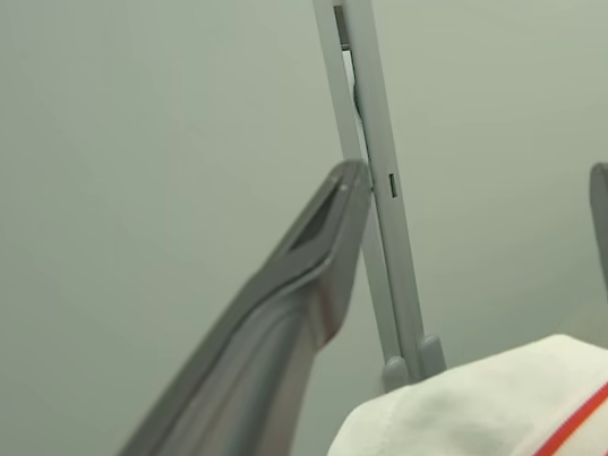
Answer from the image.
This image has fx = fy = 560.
> In terms of depth, which comes first from the camera: the spot at pixel x=482, y=216 or the spot at pixel x=300, y=89? Answer in a sentence.
From the camera's viewpoint, the closer of the spot at pixel x=482, y=216 and the spot at pixel x=300, y=89 is the spot at pixel x=300, y=89.
> The spot at pixel x=5, y=153 — depth? (in cm) Answer in a sentence.
The spot at pixel x=5, y=153 has a depth from the camera of 56.7 cm.
> camera to the spot at pixel x=293, y=140 distance pls
(in cm) Answer in a sentence.
The spot at pixel x=293, y=140 is at a depth of 70.2 cm.
> How far off is the spot at pixel x=22, y=283 from whoever took this picture? (in cm) Answer in a sentence.
The estimated depth of the spot at pixel x=22, y=283 from the camera is 59.3 cm.
> Which is farther away in this picture, the spot at pixel x=351, y=3 or the spot at pixel x=571, y=195? Answer in a sentence.
Of the spot at pixel x=351, y=3 and the spot at pixel x=571, y=195, the one sitting further away is the spot at pixel x=571, y=195.
> Please estimate how far the spot at pixel x=293, y=140 lies from the spot at pixel x=5, y=153. (in cm) Answer in a sentence.
From the spot at pixel x=293, y=140 to the spot at pixel x=5, y=153 it is 28.3 cm.
